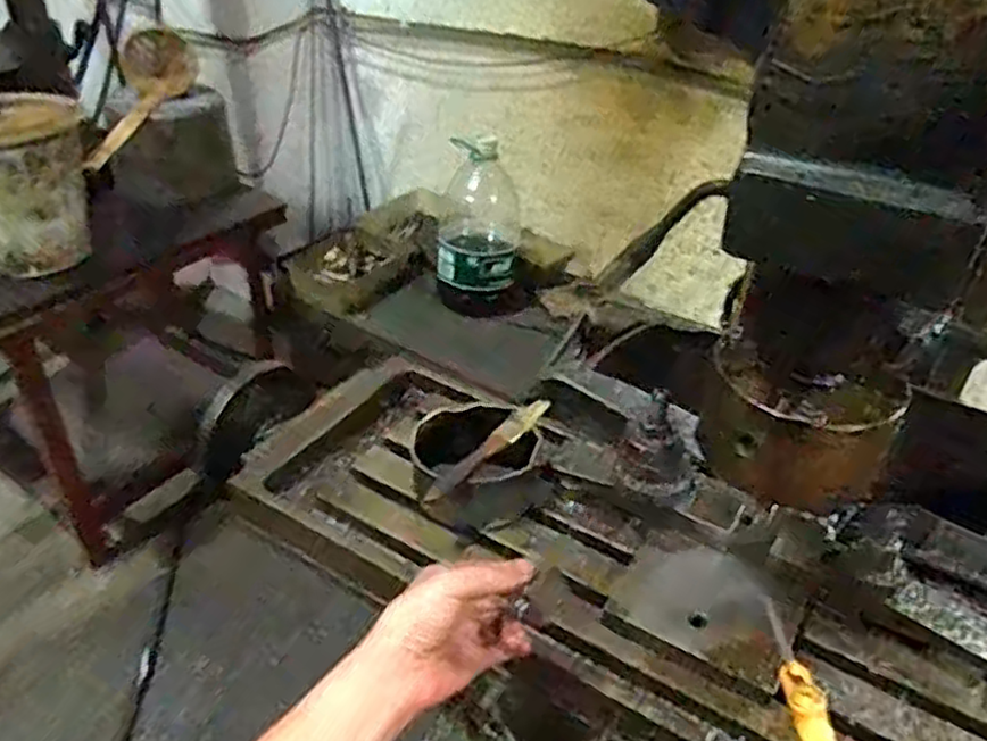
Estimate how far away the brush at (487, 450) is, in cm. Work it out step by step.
Edges: (425, 503), (546, 400)
True span parallel to the image plane ≈ 13.2 cm
Apparent span = sqrt((546 - 425)^2 + (503 - 400)^2) = 159 px
Focal length ≈ 790 px
Distance = focal length * true span / apparent span = 790 * 13.2 / 159 = 65.6 cm
